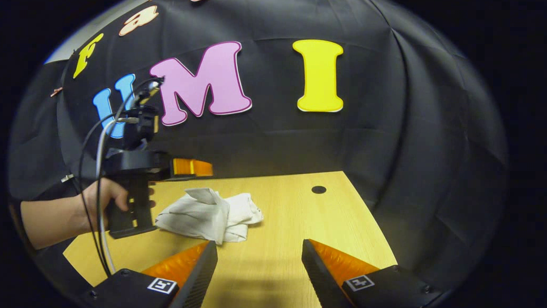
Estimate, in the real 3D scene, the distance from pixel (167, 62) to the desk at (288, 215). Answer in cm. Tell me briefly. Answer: Close to 75.4 cm.
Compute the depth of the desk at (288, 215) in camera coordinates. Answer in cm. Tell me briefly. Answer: Somewhere near 48.1 cm.
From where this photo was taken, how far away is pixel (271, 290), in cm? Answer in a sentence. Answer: That's 23.7 cm.
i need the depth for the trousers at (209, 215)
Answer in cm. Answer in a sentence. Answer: It's 45.6 cm away.
